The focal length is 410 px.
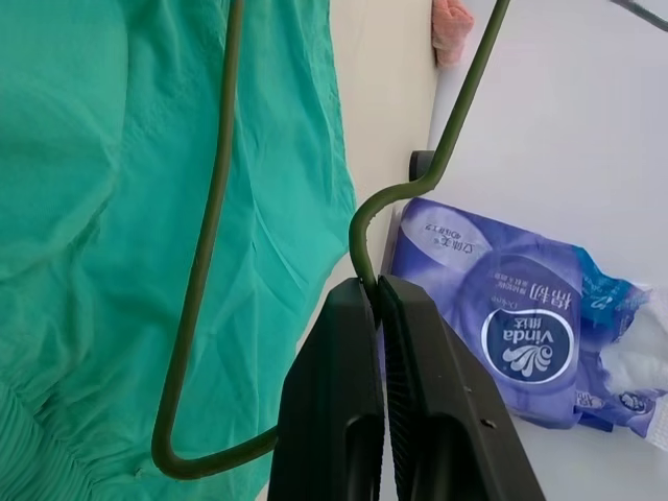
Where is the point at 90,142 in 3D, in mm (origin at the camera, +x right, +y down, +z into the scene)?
(-69, -31, 118)

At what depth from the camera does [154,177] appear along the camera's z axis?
0.16 m

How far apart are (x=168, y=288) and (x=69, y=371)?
4.3 cm

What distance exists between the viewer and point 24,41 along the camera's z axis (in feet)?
0.34

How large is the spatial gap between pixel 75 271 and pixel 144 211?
1.38 inches

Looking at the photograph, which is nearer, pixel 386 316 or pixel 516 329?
pixel 386 316

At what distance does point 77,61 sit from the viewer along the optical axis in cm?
11.6

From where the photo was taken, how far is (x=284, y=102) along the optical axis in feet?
0.80

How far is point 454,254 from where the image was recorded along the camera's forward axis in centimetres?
53.7

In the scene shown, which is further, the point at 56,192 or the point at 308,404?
the point at 56,192

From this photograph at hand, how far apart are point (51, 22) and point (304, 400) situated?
0.392ft

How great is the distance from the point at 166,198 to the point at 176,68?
0.05 metres

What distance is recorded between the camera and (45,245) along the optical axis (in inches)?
4.32

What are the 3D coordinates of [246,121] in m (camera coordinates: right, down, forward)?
(-0.042, -0.066, 0.211)

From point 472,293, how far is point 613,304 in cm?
18.8

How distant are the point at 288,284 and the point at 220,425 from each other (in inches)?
3.54

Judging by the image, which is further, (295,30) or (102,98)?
(295,30)

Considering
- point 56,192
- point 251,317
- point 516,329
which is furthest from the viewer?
point 516,329

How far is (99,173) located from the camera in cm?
12.4

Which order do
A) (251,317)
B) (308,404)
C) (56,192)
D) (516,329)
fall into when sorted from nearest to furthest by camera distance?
(308,404), (56,192), (251,317), (516,329)

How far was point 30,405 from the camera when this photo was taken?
0.365 feet

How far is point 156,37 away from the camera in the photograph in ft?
0.49

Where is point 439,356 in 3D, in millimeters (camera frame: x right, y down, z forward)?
(18, 18, 68)
